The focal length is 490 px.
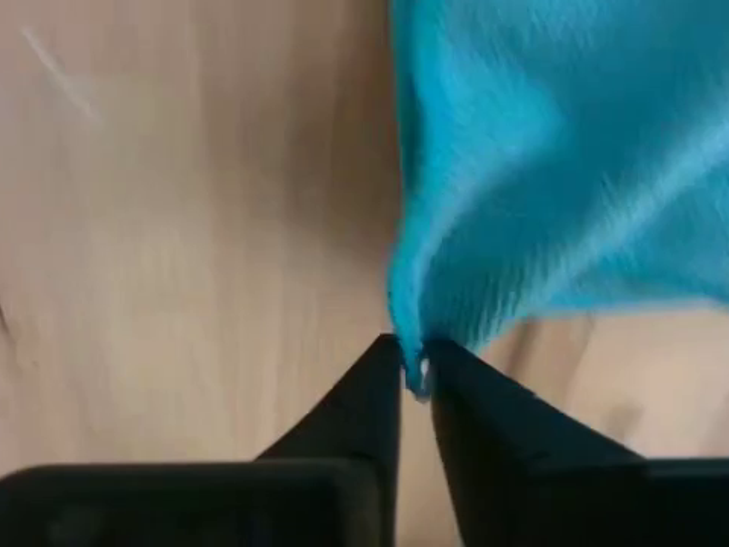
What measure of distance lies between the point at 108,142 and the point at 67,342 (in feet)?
0.176

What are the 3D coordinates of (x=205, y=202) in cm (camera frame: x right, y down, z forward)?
(-3.5, -1.5, 10.9)

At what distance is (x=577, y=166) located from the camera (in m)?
0.106

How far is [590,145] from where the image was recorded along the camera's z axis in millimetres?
105

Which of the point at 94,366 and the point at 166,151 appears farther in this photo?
the point at 94,366

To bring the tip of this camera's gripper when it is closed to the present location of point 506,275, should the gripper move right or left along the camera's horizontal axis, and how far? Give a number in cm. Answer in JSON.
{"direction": "right", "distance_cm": 1.8}

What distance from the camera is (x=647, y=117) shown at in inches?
4.03

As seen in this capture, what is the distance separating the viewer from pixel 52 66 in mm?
93

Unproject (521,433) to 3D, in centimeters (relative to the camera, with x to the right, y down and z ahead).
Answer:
(2.1, 2.1, 6.4)

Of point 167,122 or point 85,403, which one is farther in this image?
point 85,403

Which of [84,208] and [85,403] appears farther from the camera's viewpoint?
[85,403]

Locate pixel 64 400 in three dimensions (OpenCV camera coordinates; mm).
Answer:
(-79, 34, 132)

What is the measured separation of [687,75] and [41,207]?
0.454 ft

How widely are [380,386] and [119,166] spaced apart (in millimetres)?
72

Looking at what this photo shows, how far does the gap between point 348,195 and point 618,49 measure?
0.063 m

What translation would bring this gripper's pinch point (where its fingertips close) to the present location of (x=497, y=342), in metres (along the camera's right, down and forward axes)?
(0.023, 0.001, 0.026)

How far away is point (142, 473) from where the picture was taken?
34mm

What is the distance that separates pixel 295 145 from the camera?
0.105 metres

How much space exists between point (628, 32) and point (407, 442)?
12.1 cm

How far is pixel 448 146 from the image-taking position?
101 mm

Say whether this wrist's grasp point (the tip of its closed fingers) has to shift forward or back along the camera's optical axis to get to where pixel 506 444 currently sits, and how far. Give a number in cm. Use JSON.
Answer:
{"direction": "back", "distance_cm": 4.6}

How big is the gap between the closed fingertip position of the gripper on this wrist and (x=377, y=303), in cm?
2.2

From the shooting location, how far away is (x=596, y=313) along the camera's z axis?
0.133m

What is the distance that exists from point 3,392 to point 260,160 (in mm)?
93

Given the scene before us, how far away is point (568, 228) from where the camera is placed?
0.359 ft
